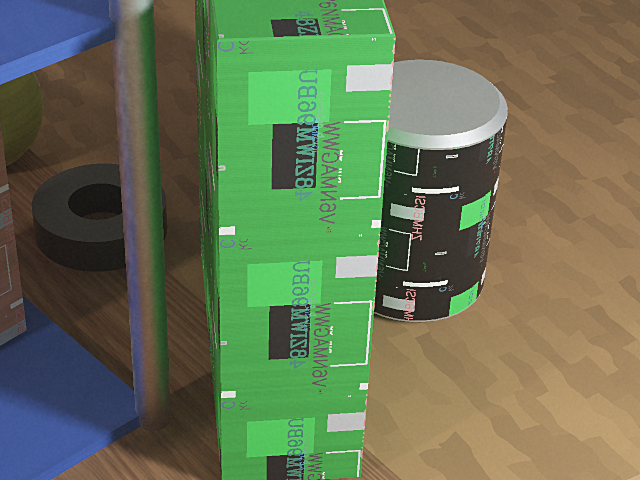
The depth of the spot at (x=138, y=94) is 503 millimeters.
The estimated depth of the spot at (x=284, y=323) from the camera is 533 millimeters.
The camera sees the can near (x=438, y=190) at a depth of 621 millimeters.
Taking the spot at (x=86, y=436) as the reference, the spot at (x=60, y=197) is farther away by 117 millimeters.
